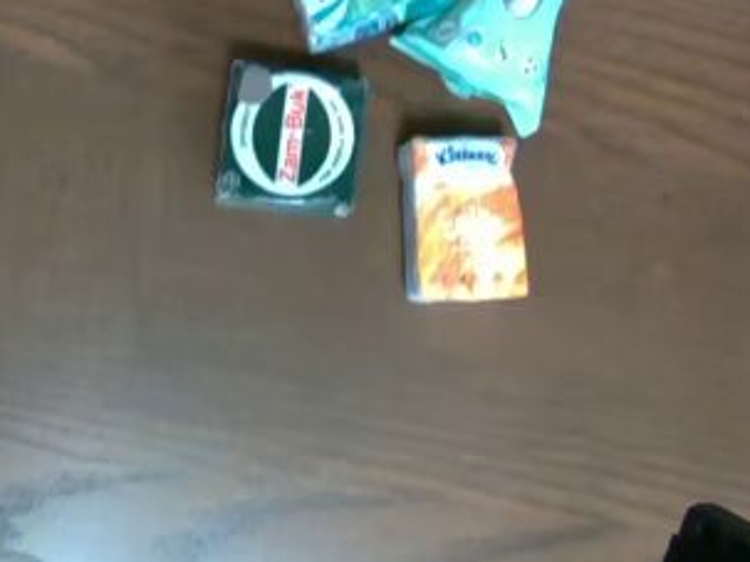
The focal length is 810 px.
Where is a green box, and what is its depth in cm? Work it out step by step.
Location: (298, 107)
Edges: (283, 209), (300, 66)
Apparent span = sqrt((300 - 283)^2 + (209 - 66)^2) = 144 px
True span: about 6.5 cm
Depth = focal length * true span / apparent span = 810 * 6.5 / 144 = 36.6 cm
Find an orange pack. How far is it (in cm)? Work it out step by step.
Location: (461, 201)
Edges: (458, 137), (468, 300)
Apparent span = sqrt((468 - 458)^2 + (300 - 137)^2) = 163 px
True span: about 7.3 cm
Depth = focal length * true span / apparent span = 810 * 7.3 / 163 = 36.3 cm
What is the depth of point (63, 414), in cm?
36.8
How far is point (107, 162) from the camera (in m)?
0.377
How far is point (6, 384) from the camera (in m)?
0.366
